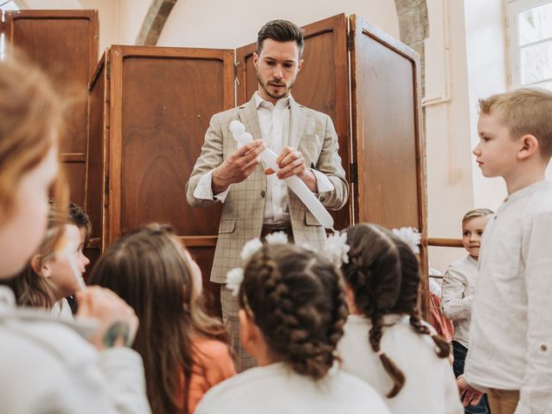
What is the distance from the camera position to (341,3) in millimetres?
4650

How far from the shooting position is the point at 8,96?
558mm

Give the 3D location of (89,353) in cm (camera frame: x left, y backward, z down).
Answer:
(18, -53, 14)

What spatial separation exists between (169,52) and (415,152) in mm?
1309

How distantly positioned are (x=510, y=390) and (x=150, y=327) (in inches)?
35.9

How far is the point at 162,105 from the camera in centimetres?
257

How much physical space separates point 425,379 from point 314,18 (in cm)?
424

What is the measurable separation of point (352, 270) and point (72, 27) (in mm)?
2787

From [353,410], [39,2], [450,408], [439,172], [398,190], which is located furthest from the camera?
[39,2]

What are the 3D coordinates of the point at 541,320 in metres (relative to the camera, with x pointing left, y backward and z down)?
(-0.64, -1.27, 0.27)

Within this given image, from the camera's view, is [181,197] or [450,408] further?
[181,197]

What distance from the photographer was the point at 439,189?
13.0 ft

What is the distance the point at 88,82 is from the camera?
327 centimetres

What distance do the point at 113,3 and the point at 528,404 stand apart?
22.2 feet

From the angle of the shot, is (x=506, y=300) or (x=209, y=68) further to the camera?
(x=209, y=68)

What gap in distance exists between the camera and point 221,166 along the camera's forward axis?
1.78 metres

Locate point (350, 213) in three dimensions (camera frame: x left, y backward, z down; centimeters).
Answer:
(-32, -230, 3)

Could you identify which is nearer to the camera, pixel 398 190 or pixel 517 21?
pixel 398 190

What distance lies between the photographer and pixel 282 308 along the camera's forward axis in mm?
889

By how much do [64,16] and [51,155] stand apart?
3.05 m

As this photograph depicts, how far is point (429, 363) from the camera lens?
1169 millimetres

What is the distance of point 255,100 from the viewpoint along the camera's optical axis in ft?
6.84

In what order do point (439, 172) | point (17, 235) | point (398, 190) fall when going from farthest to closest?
point (439, 172)
point (398, 190)
point (17, 235)
